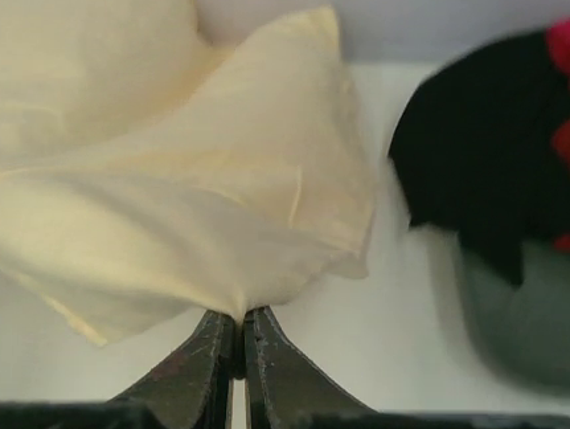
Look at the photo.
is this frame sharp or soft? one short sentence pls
It's soft, with blurry edges across most of the frame.
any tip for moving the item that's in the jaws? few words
Lift slowly, keep the loose ends from snagging.
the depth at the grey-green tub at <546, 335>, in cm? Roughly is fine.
47 centimeters
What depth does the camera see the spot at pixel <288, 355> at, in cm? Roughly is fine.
10 centimeters
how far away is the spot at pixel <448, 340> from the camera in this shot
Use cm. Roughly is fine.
48 centimeters
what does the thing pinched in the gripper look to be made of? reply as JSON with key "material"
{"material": "fabric"}
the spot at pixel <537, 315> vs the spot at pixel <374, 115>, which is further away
the spot at pixel <374, 115>
